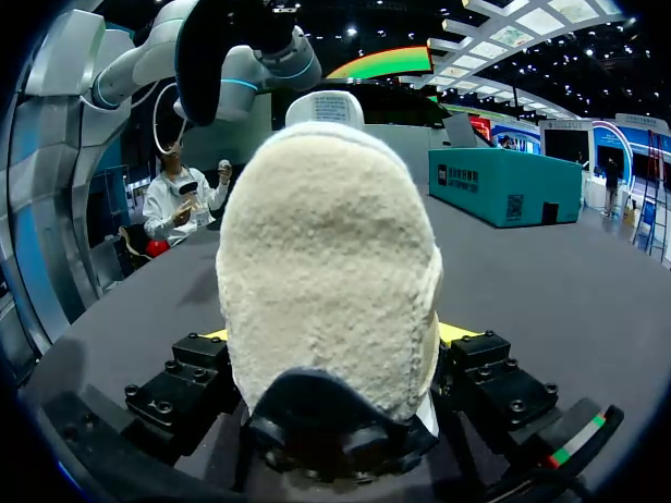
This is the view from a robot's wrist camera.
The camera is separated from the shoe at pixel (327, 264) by 5.5 cm.
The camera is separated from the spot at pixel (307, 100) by 14.4 cm.
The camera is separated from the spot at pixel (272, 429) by 4.4 cm.
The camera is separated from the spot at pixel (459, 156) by 43.2 cm.
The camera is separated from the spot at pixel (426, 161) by 235.0 cm.
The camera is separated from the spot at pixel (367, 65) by 427.3 cm.
